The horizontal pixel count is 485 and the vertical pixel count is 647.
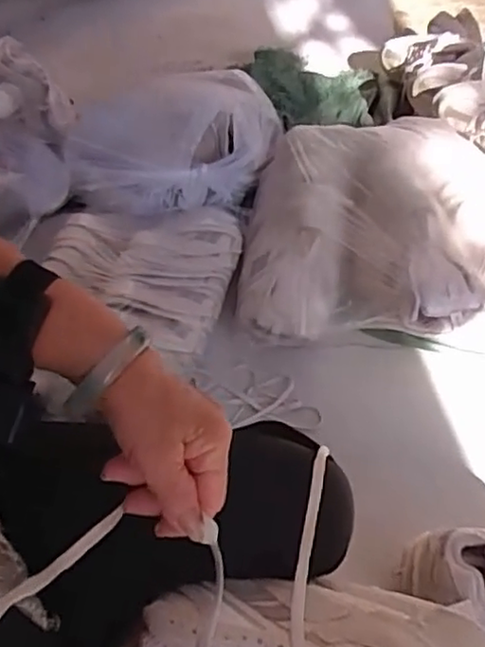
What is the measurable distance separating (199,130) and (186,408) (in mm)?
656

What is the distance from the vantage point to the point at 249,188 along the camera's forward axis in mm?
1066

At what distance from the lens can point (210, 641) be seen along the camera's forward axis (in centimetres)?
41.4

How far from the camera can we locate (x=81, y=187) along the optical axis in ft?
3.28

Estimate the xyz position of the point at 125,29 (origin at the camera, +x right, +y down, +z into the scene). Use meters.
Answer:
(-0.296, -0.745, 1.486)

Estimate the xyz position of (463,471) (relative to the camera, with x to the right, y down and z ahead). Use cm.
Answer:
(30.4, 19.7, 91.2)

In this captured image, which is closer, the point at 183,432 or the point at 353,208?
the point at 183,432

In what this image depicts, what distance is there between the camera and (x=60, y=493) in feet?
1.48

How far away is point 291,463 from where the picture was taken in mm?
532

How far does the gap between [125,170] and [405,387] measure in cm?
55.1

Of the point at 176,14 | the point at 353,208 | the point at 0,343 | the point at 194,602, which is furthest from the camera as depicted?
the point at 176,14

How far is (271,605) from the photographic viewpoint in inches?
17.85

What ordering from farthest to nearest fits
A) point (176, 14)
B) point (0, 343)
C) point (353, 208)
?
point (176, 14) → point (353, 208) → point (0, 343)

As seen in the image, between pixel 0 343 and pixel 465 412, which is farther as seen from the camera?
pixel 465 412

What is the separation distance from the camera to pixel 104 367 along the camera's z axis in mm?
347

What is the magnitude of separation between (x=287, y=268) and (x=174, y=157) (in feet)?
0.81

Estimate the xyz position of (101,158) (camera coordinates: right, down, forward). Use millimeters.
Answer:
(-227, -269, 972)

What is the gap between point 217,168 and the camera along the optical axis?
961 mm

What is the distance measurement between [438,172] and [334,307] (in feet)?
0.84

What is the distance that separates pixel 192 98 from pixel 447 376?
57.4cm

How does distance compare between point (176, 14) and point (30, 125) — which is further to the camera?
point (176, 14)

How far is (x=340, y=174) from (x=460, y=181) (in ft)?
0.60

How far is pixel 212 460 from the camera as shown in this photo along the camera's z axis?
14.47 inches
